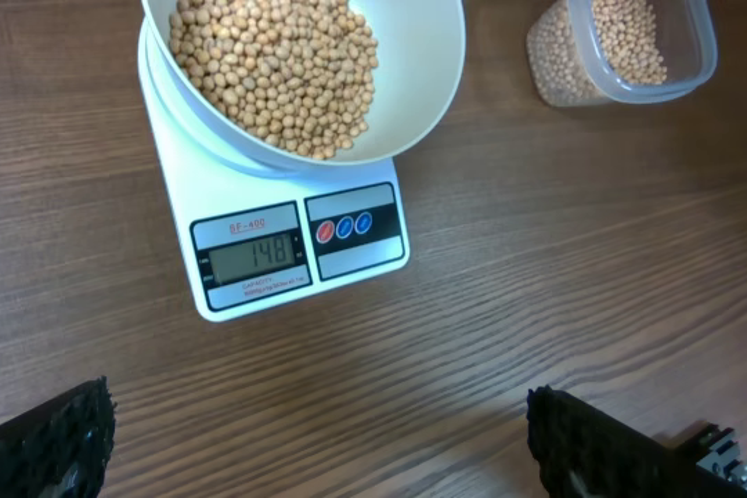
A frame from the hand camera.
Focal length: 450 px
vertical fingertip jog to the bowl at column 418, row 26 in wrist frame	7.4 centimeters up
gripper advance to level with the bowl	23.0 centimeters
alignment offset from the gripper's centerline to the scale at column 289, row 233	2.7 centimeters left, 4.4 centimeters down
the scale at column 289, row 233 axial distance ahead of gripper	19.0 centimeters
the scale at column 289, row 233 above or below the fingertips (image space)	above
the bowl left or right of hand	right
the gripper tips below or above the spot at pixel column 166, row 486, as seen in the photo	above
